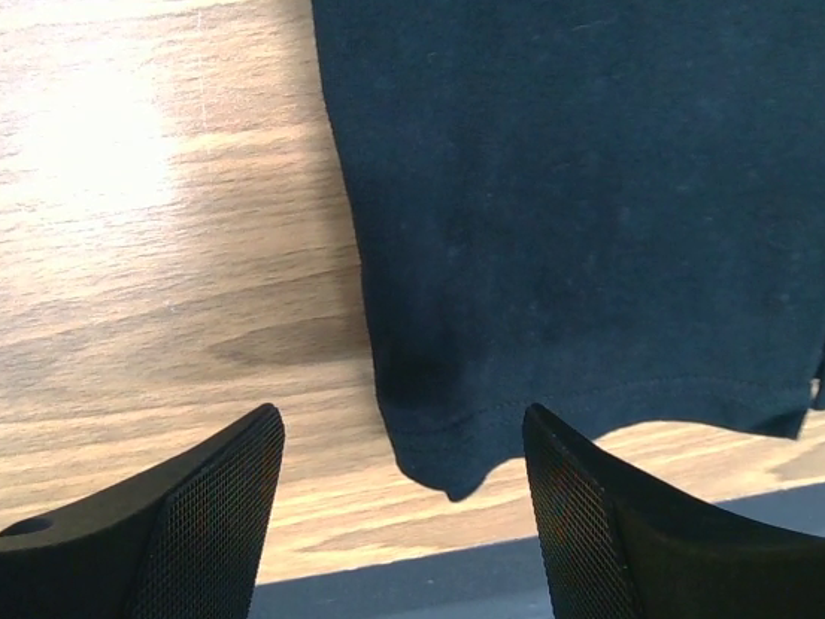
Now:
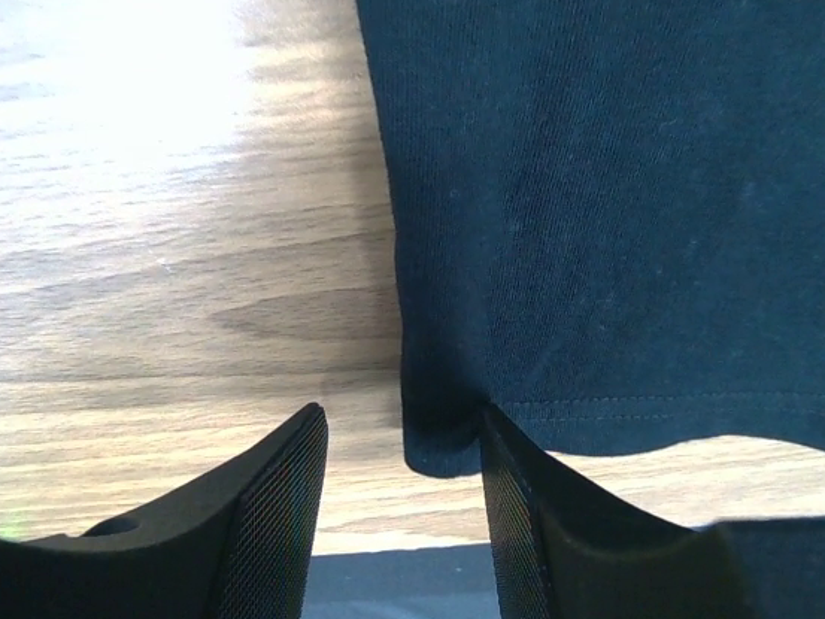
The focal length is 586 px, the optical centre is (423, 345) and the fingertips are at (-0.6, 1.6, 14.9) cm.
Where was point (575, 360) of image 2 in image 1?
[514, 364]
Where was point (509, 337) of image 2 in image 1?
[459, 346]
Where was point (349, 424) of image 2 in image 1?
[326, 440]
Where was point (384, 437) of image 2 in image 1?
[358, 451]
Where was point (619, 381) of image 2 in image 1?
[553, 379]
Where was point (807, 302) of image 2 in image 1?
[686, 300]
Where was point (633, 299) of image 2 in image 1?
[552, 306]
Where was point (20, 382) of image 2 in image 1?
[33, 421]
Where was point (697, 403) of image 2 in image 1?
[617, 393]
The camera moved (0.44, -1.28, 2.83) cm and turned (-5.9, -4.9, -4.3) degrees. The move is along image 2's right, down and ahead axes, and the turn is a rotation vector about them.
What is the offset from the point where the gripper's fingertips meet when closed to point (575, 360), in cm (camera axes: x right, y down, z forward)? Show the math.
Match in image 1: (514, 364)
Lens distortion: small
With the camera's turn undone = (514, 364) rotated by (5.9, 4.9, 4.3) degrees = (567, 312)
Disparity in y = 312 - 360 = -48 px
Pixels from centre = 312 - 345 = -33 px
Depth = (focal length * move down - pixels from centre * move ahead) / disparity = (586 * (-1.28) - (-33) * 2.83) / (-48) = (-750.08 - (-93.39)) / (-48) = -656.69 / (-48) = 13.7 cm
Right of the camera = (x - centre x) * depth / focal length = (575 - 423) * 13.7 / 586 = 3.6 cm
Down from the camera = (y - centre y) * depth / focal length = (360 - 345) * 13.7 / 586 = 0.4 cm
Offset = (right, down, depth) - fingertips = (3.6, 0.4, 13.7) - (-0.6, 1.6, 14.9) = (4.2, -1.2, -1.2) cm
Is that point where the fingertips would close? maybe
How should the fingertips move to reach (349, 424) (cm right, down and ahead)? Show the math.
Match in image 1: (326, 440)
Lens distortion: small
With the camera's turn undone = (326, 440) rotated by (5.9, 4.9, 4.3) degrees = (373, 373)
Disparity in y = 373 - 424 = -51 px
Pixels from centre = 373 - 345 = 28 px
Depth = (focal length * move down - pixels from centre * move ahead) / disparity = (586 * (-1.28) - 28 * 2.83) / (-51) = (-750.08 - 79.24) / (-51) = -829.32 / (-51) = 16.3 cm
Right of the camera = (x - centre x) * depth / focal length = (349 - 423) * 16.3 / 586 = -2.1 cm
Down from the camera = (y - centre y) * depth / focal length = (424 - 345) * 16.3 / 586 = 2.2 cm
Offset = (right, down, depth) - fingertips = (-2.1, 2.2, 16.3) - (-0.6, 1.6, 14.9) = (-1.5, 0.6, 1.4) cm
Is that point where the fingertips would close? maybe
